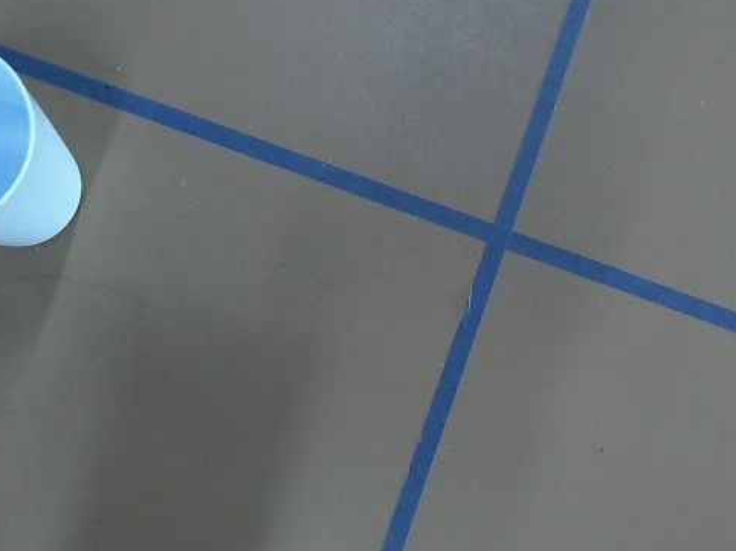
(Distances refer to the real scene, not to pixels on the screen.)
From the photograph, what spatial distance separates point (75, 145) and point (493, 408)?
248 mm

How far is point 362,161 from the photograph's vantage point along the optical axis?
14.35 inches

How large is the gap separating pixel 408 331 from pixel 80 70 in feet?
0.694

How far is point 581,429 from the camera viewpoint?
355 millimetres

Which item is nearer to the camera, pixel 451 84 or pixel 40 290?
pixel 40 290

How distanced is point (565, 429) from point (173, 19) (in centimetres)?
29.0

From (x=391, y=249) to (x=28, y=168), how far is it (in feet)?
0.557

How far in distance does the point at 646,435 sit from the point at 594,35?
0.697 feet

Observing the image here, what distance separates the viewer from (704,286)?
36.9 centimetres

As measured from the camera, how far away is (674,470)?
356mm

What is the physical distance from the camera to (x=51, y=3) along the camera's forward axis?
14.32 inches

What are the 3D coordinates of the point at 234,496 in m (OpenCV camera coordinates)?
(-0.065, 0.108, 0.340)

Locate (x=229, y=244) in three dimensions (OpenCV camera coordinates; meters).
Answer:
(-0.069, -0.015, 0.355)

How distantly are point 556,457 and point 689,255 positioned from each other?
127 mm

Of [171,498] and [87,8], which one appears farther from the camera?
[87,8]

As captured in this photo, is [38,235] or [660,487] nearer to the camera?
[38,235]

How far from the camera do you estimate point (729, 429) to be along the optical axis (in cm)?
36.0

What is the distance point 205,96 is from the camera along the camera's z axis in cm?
36.3

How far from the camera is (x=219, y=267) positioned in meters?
0.353

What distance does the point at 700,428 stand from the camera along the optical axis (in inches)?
14.15

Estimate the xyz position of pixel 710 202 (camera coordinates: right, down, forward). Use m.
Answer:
(0.182, -0.039, 0.374)
